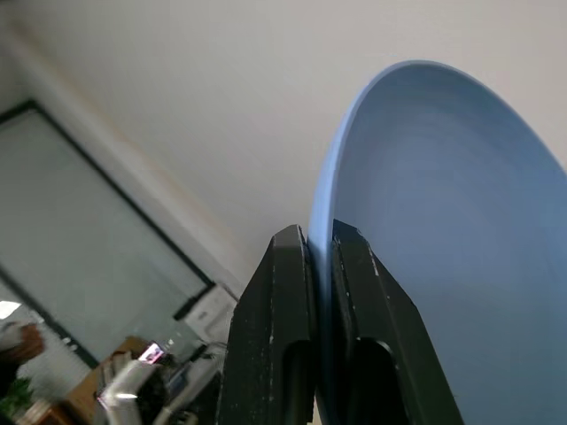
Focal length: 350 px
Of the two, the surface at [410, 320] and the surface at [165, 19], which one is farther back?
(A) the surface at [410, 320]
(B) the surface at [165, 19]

B

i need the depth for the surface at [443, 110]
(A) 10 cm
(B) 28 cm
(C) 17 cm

C

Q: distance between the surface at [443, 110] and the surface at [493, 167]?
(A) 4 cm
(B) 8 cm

A

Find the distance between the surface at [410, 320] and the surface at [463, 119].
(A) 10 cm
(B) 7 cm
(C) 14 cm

C

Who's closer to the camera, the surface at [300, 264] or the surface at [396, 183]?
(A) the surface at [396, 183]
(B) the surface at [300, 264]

B

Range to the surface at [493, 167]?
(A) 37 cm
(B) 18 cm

B

